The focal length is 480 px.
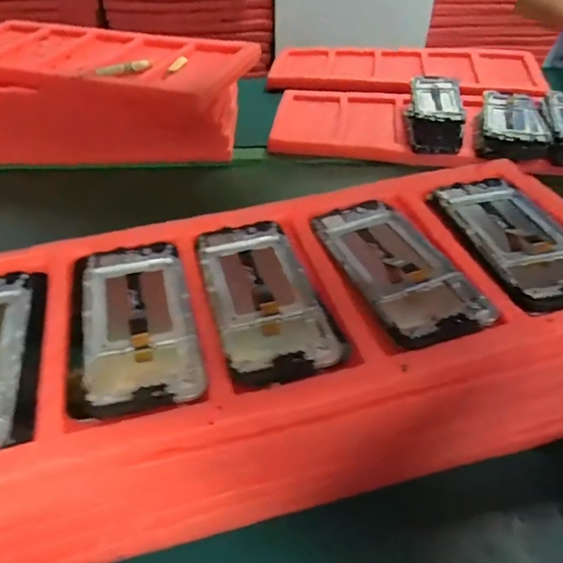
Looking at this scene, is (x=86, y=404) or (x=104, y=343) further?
(x=104, y=343)

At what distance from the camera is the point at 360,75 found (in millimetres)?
1169

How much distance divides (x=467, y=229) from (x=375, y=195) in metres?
0.088

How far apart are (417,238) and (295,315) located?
129mm

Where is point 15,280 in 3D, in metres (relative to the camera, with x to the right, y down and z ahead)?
(-0.210, -0.001, 0.368)

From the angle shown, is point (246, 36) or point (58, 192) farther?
point (246, 36)

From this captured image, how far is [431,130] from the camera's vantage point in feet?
2.582

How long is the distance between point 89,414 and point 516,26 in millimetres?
1799

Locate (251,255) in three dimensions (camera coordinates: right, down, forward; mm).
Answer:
(-24, -20, 389)

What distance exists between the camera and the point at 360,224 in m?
0.413

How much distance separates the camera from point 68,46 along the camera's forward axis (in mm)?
926

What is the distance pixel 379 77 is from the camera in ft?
3.924

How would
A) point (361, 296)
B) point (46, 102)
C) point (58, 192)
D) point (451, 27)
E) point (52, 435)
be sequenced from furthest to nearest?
point (451, 27) > point (58, 192) > point (46, 102) > point (361, 296) > point (52, 435)

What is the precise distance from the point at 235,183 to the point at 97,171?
0.789 ft

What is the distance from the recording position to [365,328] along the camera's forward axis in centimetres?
33.1

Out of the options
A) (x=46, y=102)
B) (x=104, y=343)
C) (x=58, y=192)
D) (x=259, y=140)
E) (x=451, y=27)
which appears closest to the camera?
(x=104, y=343)

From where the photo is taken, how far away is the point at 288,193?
2.841ft

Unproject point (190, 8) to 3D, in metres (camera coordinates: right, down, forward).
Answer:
(-0.316, -0.934, 1.685)

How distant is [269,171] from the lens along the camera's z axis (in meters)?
0.859

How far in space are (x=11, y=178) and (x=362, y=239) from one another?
715mm

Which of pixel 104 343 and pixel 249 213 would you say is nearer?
pixel 104 343

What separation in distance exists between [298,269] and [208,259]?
0.072m

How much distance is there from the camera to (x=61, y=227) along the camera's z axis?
0.897 m
